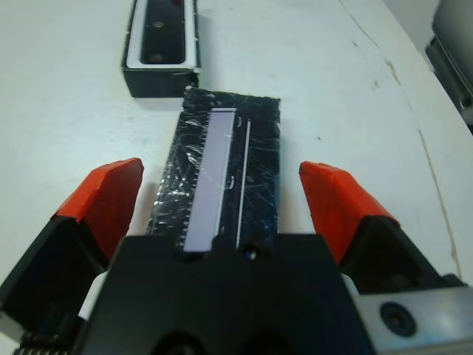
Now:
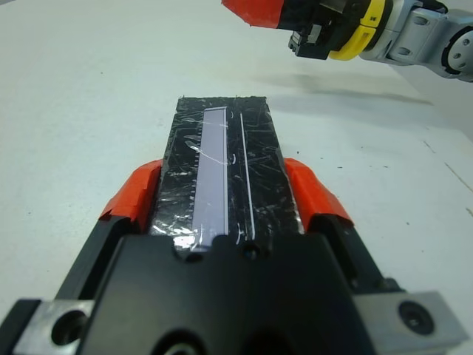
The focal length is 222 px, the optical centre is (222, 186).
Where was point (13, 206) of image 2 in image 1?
[16, 63]
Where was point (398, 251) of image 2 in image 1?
[290, 68]
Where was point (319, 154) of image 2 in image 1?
[250, 13]
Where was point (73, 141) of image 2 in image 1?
[47, 19]
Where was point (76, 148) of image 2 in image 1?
[51, 23]
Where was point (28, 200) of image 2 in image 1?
[25, 59]
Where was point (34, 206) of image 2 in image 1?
[31, 61]
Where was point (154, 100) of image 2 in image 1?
out of view
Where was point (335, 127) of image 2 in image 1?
out of view
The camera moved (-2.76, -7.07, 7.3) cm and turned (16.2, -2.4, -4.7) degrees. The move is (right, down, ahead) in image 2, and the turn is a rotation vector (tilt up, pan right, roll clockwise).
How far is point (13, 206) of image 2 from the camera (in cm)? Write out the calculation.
Match in image 1: (16, 63)
Lens distortion: too large to triangulate
Estimated depth ≈ 13.1 cm
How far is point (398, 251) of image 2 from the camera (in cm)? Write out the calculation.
Match in image 1: (290, 68)
Lens distortion: small
With the camera's turn undone = (290, 68) rotated by (-16.2, 2.4, 4.7) degrees = (300, 144)
Shift in y = 144 - 251 = -107 px
Pixels from centre = 144 - 186 = -42 px
Depth = (focal length · move down - pixels from centre · move ahead) / shift = (222 · (-7.07) - (-42) · 7.3) / (-107) = (-1569.54 - (-306.6)) / (-107) = -1262.94 / (-107) = 11.8 cm
